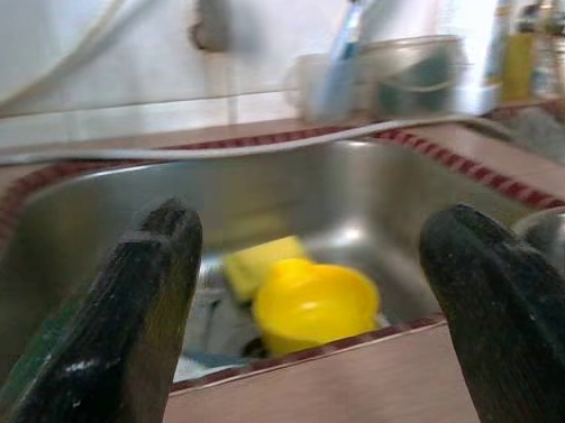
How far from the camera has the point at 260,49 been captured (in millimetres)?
551

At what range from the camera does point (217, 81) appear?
21.65 inches

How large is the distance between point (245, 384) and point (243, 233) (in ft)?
1.16

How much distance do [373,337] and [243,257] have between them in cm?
32.8

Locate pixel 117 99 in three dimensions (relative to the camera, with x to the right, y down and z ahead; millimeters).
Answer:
(-192, -131, 520)

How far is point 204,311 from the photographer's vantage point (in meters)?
0.49

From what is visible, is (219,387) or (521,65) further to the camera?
(521,65)

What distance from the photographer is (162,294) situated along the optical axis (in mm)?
72

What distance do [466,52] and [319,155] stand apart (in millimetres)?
226

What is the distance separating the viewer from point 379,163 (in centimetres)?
52.8

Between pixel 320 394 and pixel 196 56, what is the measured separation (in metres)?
0.45

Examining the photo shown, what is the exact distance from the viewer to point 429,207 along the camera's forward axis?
47.5 cm

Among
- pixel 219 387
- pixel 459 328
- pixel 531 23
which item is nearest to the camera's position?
pixel 459 328

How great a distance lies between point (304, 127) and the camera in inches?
21.87

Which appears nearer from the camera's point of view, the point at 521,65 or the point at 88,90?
the point at 88,90

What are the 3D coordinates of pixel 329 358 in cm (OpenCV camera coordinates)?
(2.1, 6.5, 20.4)

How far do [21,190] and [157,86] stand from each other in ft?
0.65

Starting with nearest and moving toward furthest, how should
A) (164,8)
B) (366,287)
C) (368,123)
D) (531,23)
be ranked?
(366,287) < (164,8) < (368,123) < (531,23)

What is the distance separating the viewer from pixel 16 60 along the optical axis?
0.47 m

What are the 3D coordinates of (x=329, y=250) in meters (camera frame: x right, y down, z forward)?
(0.059, 0.048, 0.567)

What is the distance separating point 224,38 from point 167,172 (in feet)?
0.50

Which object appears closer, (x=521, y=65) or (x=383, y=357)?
(x=383, y=357)

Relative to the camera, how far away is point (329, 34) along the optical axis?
57.1cm
